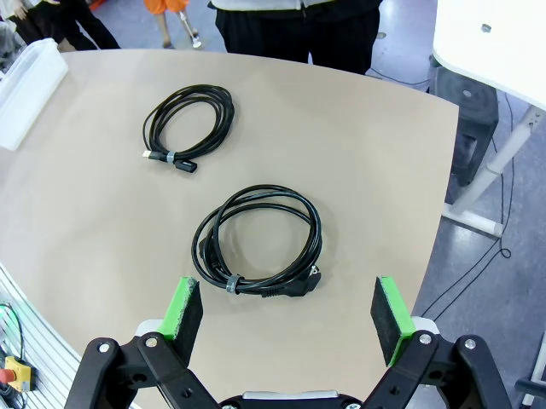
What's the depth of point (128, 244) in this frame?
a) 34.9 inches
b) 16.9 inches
b
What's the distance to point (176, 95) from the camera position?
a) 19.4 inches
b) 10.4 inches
a
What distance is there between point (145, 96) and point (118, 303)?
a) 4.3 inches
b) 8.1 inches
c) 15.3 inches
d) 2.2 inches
c
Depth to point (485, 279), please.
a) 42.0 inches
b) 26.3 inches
a
